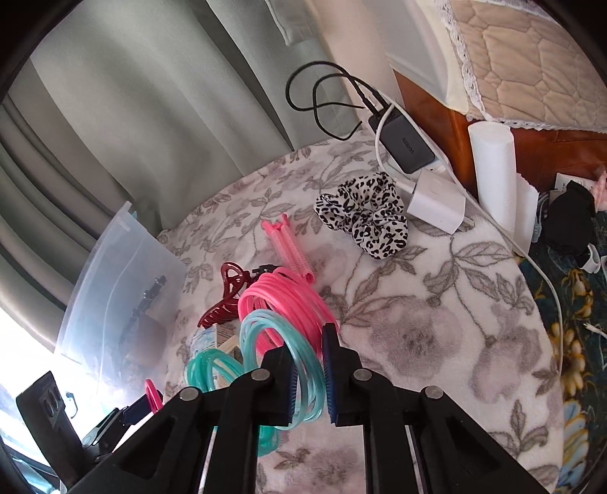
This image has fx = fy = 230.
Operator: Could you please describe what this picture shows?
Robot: A black gripper reaches over a surface with a floral cloth, where pink and teal coils, a dark red hair clip, a clear plastic container and some chargers are lying near a grey curtain.
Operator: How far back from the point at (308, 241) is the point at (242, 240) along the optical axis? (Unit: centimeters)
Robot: About 6.8 centimetres
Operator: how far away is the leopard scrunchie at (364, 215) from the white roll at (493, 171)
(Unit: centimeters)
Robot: About 13.3 centimetres
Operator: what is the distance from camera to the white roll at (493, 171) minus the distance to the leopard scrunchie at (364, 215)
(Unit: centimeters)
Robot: About -8.1 centimetres
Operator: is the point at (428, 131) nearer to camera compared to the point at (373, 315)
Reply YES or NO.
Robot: NO
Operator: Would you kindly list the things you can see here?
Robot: Pink and teal coils, dark red hair clip, clear plastic container, black adapter, white charger, cables, white roll, curtain
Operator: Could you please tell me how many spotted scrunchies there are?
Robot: There is one spotted scrunchie.
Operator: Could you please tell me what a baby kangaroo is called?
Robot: A joey
